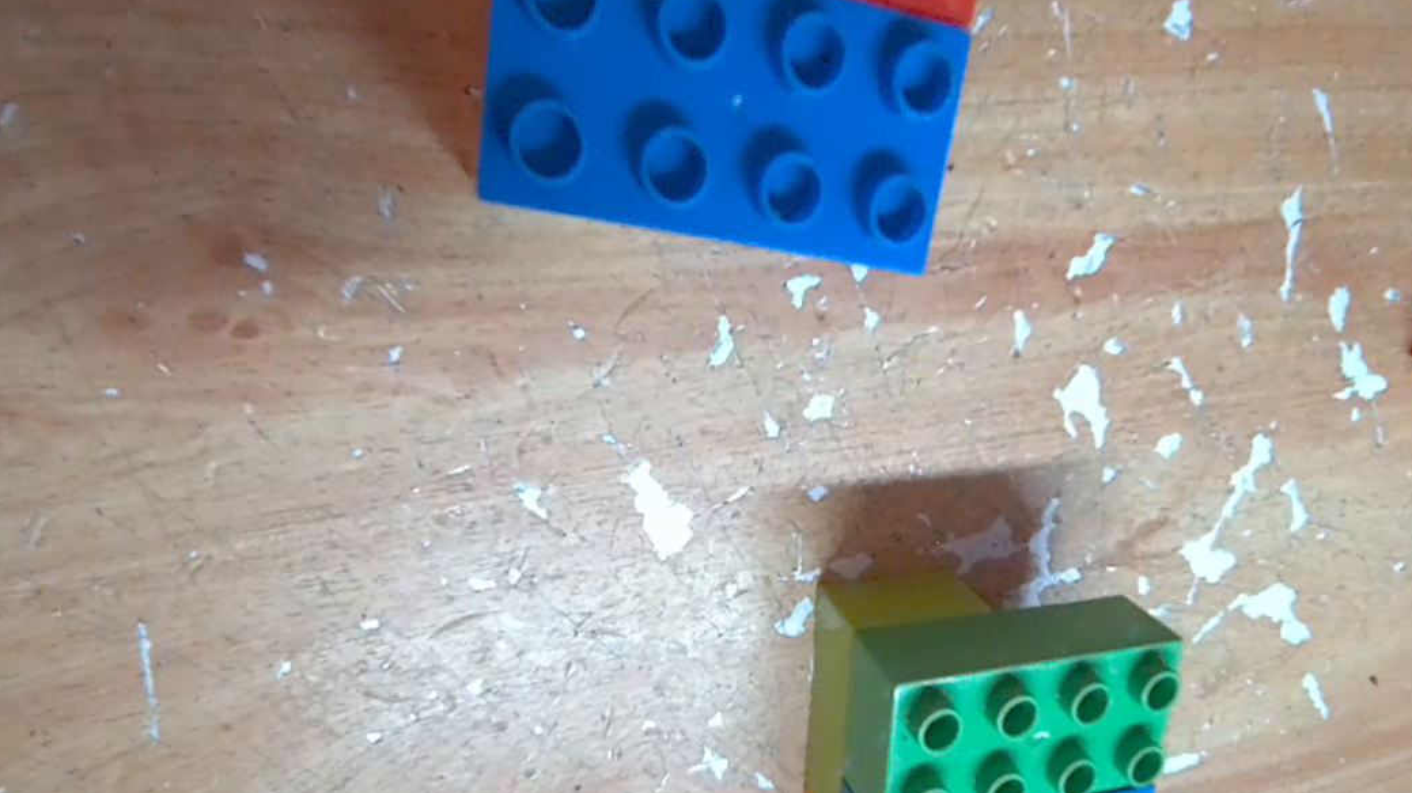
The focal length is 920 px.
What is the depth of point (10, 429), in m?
0.141
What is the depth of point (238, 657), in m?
0.163
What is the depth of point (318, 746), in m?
0.173
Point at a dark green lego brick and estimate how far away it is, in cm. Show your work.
Position in the image: (1003, 713)
Edge pixels: (847, 736), (1176, 695)
Size in pixels = sqrt((1176 - 847)^2 + (736 - 695)^2) = 332 px
Physical size ≈ 6.5 cm
Distance from the camera = focal length * physical size / size in pixels = 920 * 6.5 / 332 = 18.0 cm
